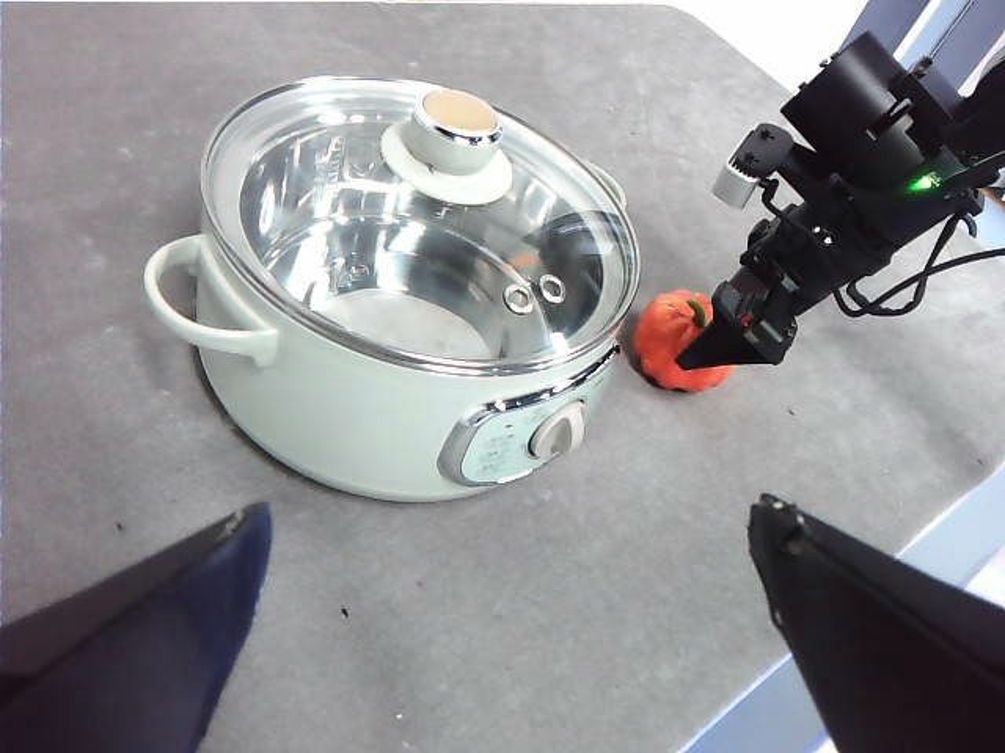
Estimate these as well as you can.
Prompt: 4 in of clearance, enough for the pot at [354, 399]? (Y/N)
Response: N

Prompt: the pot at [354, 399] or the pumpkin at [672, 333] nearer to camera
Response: the pot

